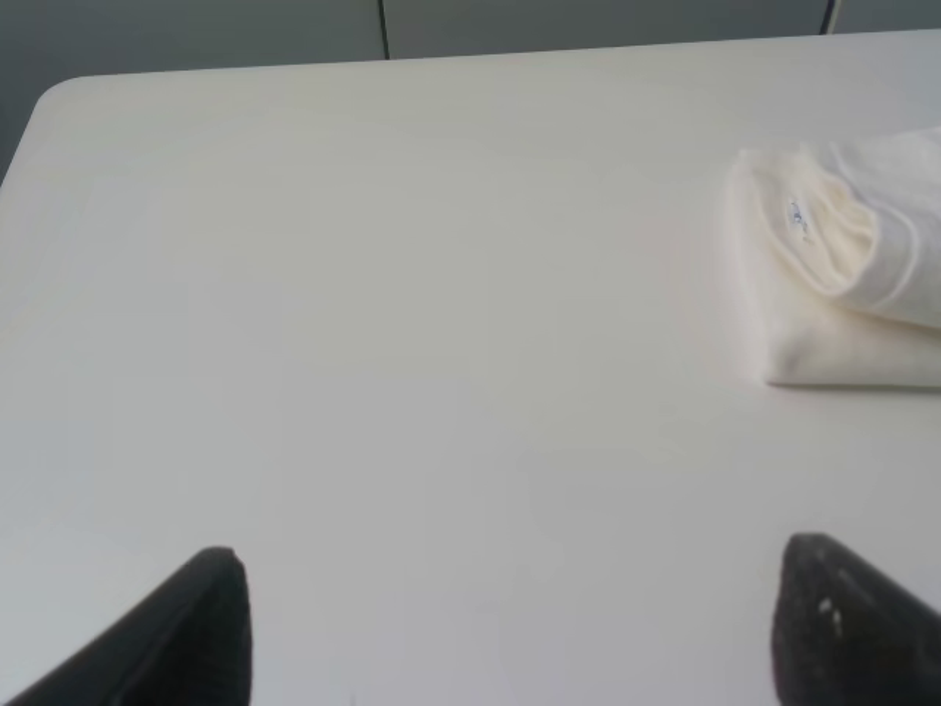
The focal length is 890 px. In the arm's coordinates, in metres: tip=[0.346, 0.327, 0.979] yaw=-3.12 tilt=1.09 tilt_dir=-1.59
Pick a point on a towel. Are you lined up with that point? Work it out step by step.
Towel: pixel (838, 271)
Spot straight below the gripper: below the image
Error right in the image ≈ 0.192 m
Error up in the image ≈ 0.258 m
Image right, in the arm's axes = (cos(yaw), sin(yaw)) = (cos(-3.12), sin(-3.12)) = (-1.000, -0.022)
Image up, in the arm's axes = (-sin(yaw), cos(yaw)) = (0.022, -1.000)
Move = error right × image right + error up × image up = 0.192 × (-1.000, -0.022) + 0.258 × (0.022, -1.000) = (-0.186, -0.262) m
New position = tip + move = (0.346, 0.327) + (-0.186, -0.262) = (0.160, 0.065) m
Length of the move = √((-0.186)² + (-0.262)²) = 0.321 m
Lined up (within 0.02 m)? 0.321 ≥ 0.02, so no
